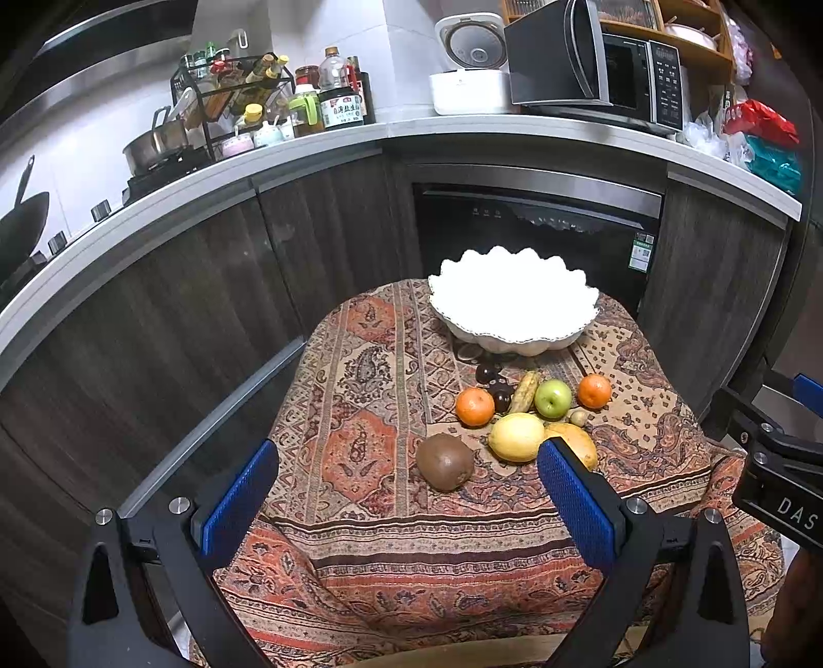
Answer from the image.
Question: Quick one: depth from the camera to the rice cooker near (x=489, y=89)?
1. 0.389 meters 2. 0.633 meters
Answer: 2. 0.633 meters

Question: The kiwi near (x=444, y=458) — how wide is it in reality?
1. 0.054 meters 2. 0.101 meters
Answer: 1. 0.054 meters

